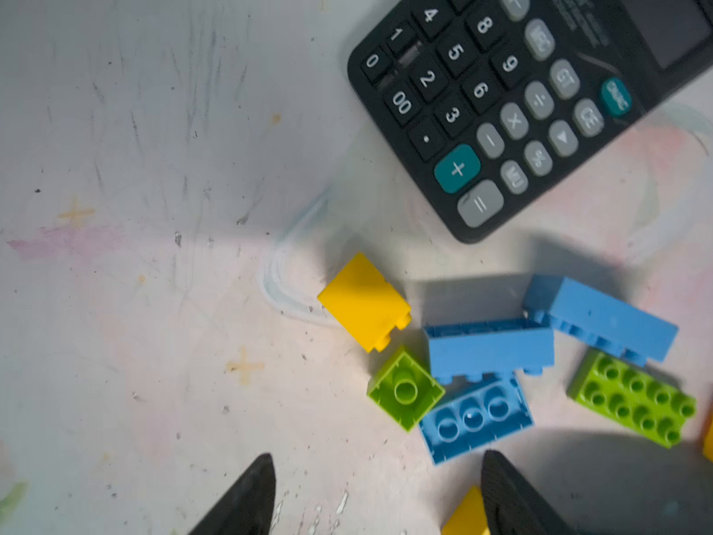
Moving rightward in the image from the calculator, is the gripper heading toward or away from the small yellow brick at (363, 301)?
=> away from
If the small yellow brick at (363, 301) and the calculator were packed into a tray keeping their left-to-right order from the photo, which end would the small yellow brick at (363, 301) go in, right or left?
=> left
